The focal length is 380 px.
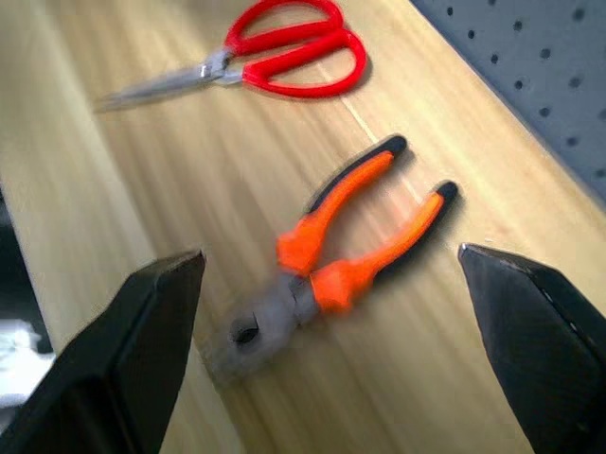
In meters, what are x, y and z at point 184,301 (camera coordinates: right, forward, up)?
(-0.026, 0.085, -0.018)

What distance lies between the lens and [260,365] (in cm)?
16.3

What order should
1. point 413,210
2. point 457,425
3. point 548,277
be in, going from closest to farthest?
point 548,277 < point 457,425 < point 413,210

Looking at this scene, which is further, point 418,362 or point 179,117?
point 179,117

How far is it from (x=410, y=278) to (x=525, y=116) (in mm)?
148

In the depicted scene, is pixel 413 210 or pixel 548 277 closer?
pixel 548 277

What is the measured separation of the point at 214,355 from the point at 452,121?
0.195 metres

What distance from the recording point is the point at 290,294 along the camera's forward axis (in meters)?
0.166

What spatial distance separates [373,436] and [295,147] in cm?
15.1

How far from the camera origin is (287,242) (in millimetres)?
178

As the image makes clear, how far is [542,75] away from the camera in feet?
0.757

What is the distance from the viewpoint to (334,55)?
0.818ft

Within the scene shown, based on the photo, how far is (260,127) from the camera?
21.8cm

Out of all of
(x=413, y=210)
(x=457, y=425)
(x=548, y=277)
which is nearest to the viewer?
(x=548, y=277)

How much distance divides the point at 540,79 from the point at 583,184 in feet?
0.231

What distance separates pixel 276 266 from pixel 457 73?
0.188 meters

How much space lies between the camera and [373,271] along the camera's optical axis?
17.9 cm

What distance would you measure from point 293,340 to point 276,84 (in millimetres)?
150

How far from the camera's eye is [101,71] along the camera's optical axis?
0.718ft

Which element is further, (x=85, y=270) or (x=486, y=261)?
(x=85, y=270)

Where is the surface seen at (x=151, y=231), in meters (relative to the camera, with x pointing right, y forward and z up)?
(-0.072, 0.183, -0.003)

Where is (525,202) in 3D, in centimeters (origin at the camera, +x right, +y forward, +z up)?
(13.2, 21.6, 1.2)

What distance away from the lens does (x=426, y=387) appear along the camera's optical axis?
0.563ft
